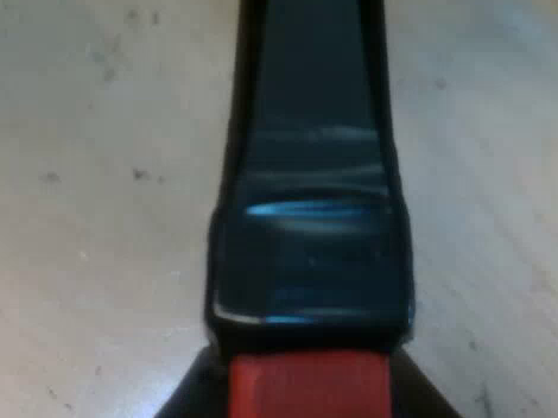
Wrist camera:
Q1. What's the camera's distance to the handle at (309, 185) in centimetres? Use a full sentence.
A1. The z-distance from the camera to the handle at (309, 185) is 9.4 centimetres.

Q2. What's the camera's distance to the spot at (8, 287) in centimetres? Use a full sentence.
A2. The z-distance from the camera to the spot at (8, 287) is 21.7 centimetres.

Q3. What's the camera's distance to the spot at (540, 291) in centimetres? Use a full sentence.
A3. The z-distance from the camera to the spot at (540, 291) is 22.7 centimetres.

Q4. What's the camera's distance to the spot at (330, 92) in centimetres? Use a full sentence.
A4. The z-distance from the camera to the spot at (330, 92) is 9.9 centimetres.

